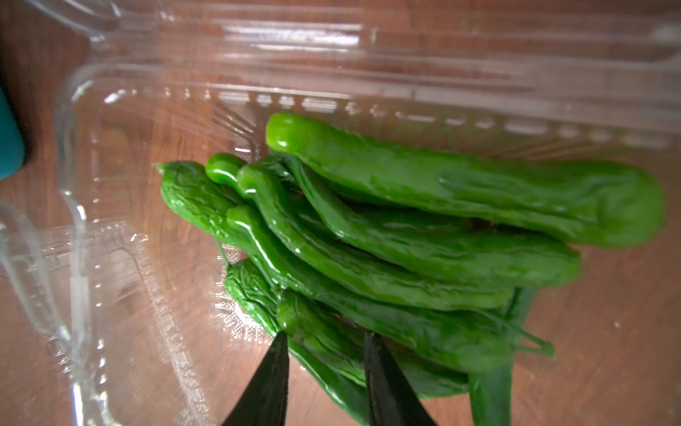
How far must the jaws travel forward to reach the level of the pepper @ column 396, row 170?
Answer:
Around 14 millimetres forward.
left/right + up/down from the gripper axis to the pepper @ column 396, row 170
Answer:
You'd move 20 millimetres right and 64 millimetres up.
